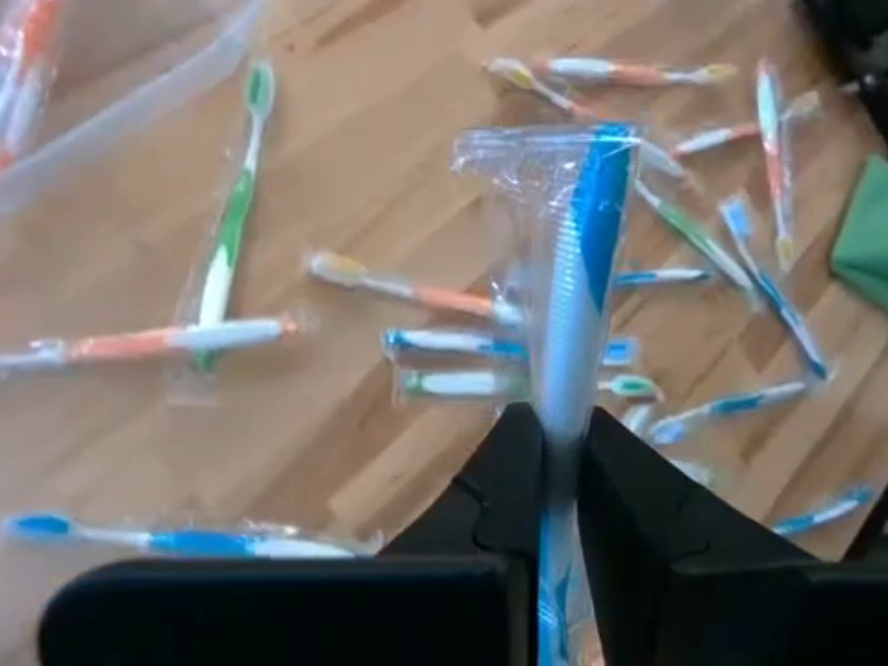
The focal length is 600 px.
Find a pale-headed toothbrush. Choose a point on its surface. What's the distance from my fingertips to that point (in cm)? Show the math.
Where the fingertips would meet: at (551, 442), depth ≈ 11.0 cm
Pale-headed toothbrush: at (774, 128), depth ≈ 54.8 cm
Forward = object depth − fingertip depth = 54.8 − 11.0 = 43.8 cm
Right of the fingertips ≈ 24.6 cm
Down from the fingertips ≈ -21.2 cm
Straight-line distance = √(forward² + right² + down²) = √(43.8² + 24.6² + (-21.2)²) = 54.5 cm
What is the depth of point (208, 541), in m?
0.338
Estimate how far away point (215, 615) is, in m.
0.035
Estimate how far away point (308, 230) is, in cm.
37.7
